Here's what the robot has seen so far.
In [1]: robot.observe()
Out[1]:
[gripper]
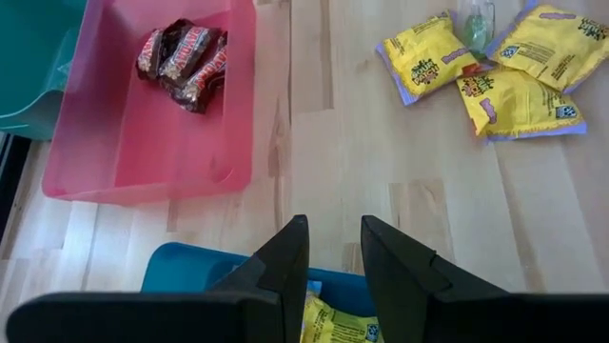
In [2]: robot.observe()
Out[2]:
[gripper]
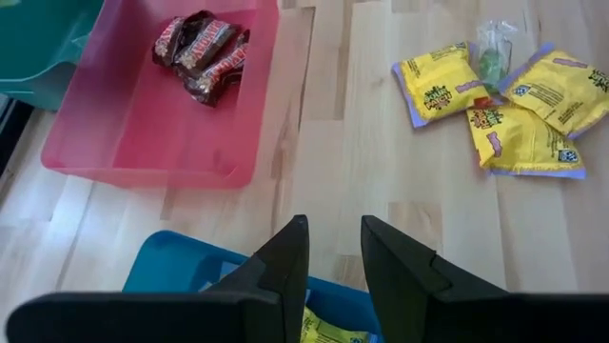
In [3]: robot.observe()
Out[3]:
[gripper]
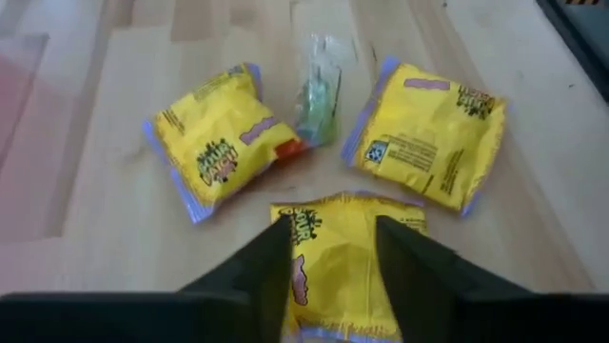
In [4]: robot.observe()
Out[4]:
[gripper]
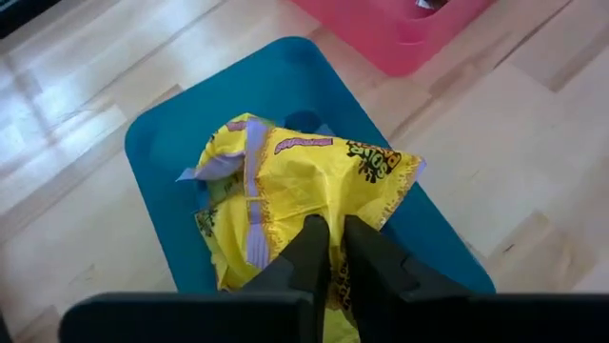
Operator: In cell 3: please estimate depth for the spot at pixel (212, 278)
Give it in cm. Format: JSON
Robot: {"result_cm": 6.2}
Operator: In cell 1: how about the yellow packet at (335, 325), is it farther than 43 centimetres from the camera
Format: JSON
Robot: {"result": false}
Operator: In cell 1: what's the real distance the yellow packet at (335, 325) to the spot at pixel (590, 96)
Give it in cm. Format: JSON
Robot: {"result_cm": 26.5}
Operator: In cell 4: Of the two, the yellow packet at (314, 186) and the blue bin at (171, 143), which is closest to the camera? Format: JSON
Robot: {"result": "yellow packet"}
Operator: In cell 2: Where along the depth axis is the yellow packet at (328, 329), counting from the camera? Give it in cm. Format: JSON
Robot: {"result_cm": 22.2}
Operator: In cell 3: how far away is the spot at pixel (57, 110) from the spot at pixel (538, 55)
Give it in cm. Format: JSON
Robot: {"result_cm": 31.8}
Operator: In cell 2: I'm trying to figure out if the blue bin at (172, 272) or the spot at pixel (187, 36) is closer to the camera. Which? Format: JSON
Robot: {"result": "blue bin at (172, 272)"}
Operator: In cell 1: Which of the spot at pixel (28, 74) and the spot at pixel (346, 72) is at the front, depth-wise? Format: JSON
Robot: {"result": "spot at pixel (346, 72)"}
